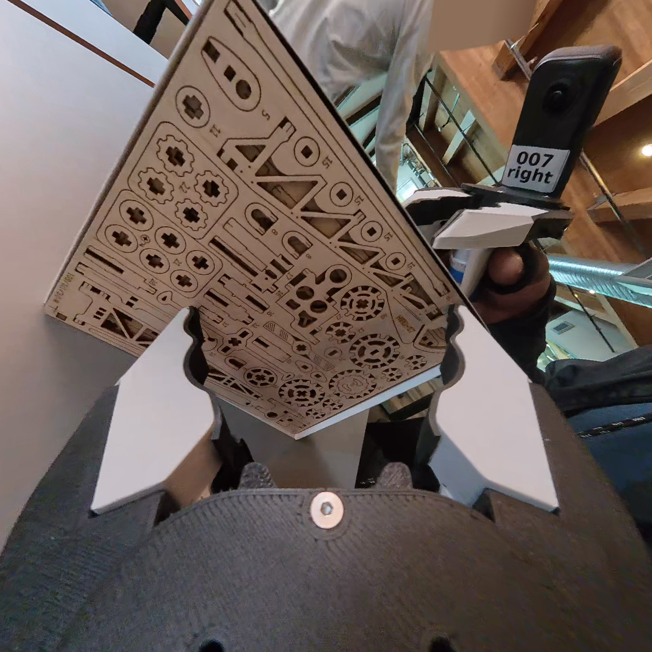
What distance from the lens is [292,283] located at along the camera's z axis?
0.436ft

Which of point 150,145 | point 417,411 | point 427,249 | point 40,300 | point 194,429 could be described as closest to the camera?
point 194,429

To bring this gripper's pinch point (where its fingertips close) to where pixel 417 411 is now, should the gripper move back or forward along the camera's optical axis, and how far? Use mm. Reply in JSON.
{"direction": "forward", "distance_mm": 622}

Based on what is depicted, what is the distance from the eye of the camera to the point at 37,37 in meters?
0.275

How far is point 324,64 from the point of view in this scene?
0.798 m

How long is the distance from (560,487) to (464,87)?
5531mm

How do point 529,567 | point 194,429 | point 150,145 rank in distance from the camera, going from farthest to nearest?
1. point 150,145
2. point 194,429
3. point 529,567

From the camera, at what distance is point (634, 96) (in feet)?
7.868

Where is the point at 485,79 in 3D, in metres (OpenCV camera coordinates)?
(2.238, -3.446, 3.831)

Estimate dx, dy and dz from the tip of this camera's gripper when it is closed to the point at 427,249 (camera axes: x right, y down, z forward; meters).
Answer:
(0.045, -0.018, -0.031)

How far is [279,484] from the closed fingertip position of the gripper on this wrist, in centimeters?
13.9

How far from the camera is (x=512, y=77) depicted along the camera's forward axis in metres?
3.750

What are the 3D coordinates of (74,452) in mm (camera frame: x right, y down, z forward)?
(-59, 30, 64)

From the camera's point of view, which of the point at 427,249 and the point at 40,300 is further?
the point at 40,300

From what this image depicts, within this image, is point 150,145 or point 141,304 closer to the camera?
point 150,145

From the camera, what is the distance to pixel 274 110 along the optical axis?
9.1cm

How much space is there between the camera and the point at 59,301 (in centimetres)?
13.9

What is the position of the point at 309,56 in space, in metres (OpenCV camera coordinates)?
(-0.048, -0.785, 0.797)

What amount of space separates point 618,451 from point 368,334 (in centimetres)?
21.8

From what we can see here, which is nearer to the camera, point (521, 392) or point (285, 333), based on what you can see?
point (521, 392)

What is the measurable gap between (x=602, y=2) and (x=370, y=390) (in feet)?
14.694

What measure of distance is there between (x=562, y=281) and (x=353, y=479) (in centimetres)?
554.5

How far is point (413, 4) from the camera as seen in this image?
69.8cm

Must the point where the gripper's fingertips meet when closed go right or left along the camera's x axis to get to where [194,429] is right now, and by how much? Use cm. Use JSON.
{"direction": "left", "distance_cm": 3.4}

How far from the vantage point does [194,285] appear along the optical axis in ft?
0.436

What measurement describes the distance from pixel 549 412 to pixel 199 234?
0.452 ft

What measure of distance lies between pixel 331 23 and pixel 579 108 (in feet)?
2.893
